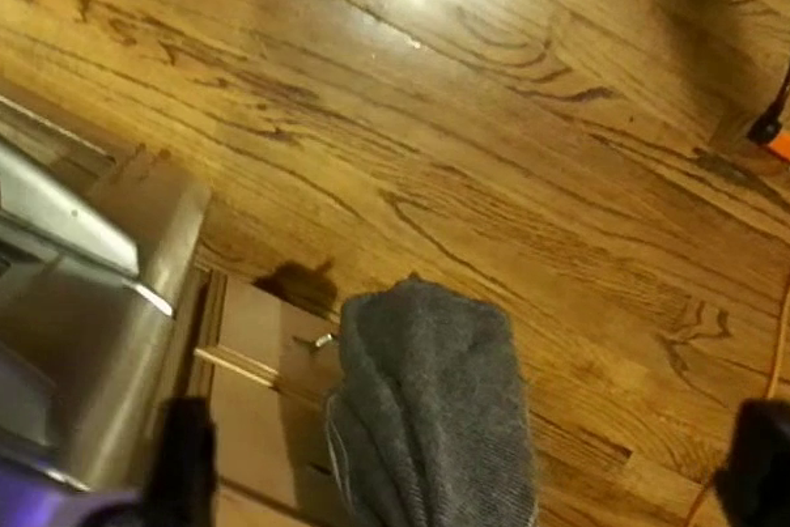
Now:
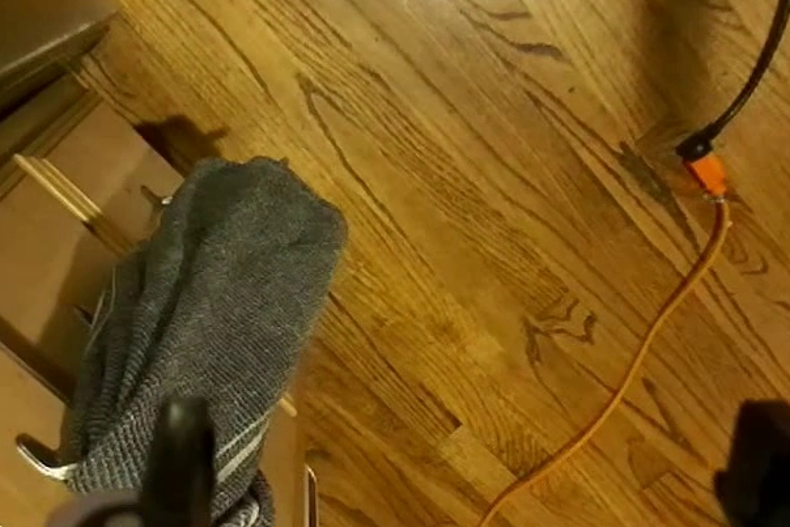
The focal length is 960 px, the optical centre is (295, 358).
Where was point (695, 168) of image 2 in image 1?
[772, 147]
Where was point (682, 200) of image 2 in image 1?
[770, 180]
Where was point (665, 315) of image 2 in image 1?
out of view
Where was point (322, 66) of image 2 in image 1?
[399, 176]
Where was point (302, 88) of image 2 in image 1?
[388, 201]
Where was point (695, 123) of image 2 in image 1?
[756, 108]
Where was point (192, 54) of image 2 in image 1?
[283, 206]
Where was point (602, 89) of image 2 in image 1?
[659, 108]
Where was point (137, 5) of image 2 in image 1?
[223, 182]
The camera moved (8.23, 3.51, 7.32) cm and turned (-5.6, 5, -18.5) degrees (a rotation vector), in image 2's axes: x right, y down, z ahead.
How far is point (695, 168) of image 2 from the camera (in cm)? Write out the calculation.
In image 1: (772, 147)
Lens distortion: small
With the camera's turn undone = (772, 147) rotated by (5.6, -5, 18.5) degrees = (736, 206)
Shift in x = 736 − 695 = 41 px
Pixels from centre = 736 − 295 = 441 px
Depth = (focal length × move right − pixels from centre × move ahead) ÷ shift = (960 × 8.23 − 441 × 7.32) ÷ 41 = (7900.8 − 3228.12) ÷ 41 = 4672.68 ÷ 41 = 114.0 cm
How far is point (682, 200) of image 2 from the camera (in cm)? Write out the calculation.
In image 1: (770, 180)
Lens distortion: small
With the camera's turn undone = (770, 180) rotated by (5.6, -5, 18.5) degrees = (722, 236)
Shift in x = 722 − 682 = 40 px
Pixels from centre = 722 − 295 = 427 px
Depth = (focal length × move right − pixels from centre × move ahead) ÷ shift = (960 × 8.23 − 427 × 7.32) ÷ 40 = (7900.8 − 3125.64) ÷ 40 = 4775.16 ÷ 40 = 119.4 cm
